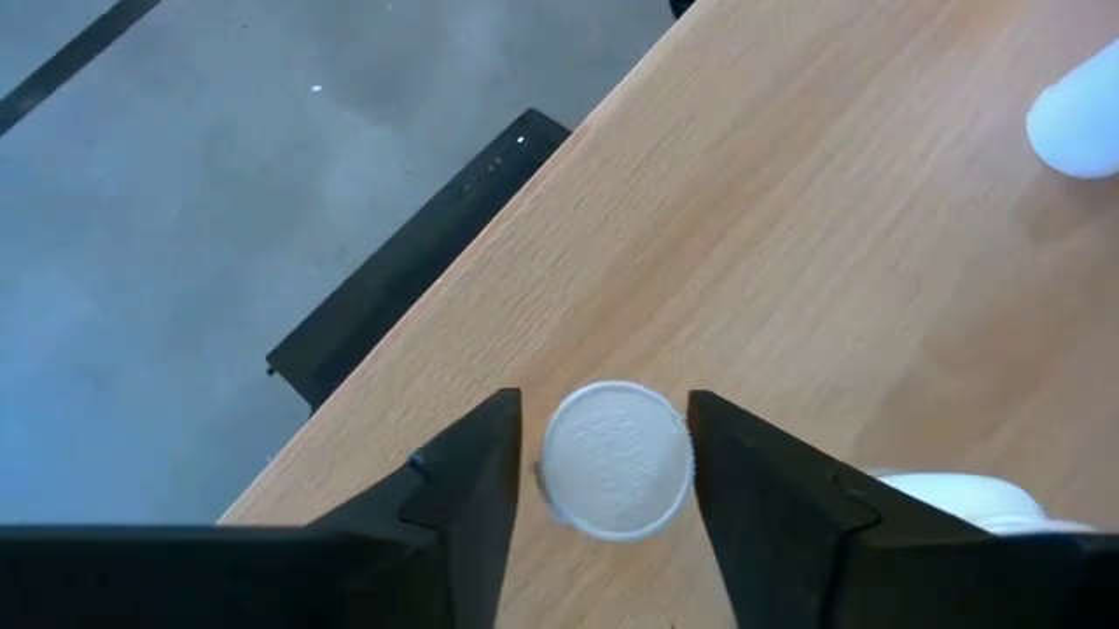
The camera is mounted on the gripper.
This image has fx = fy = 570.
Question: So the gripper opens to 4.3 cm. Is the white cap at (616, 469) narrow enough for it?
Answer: Yes.

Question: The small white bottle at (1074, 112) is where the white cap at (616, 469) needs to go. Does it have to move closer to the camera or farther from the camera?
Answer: Farther.

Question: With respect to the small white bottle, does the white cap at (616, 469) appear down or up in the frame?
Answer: Down.

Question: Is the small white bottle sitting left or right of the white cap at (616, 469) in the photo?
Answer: Right.

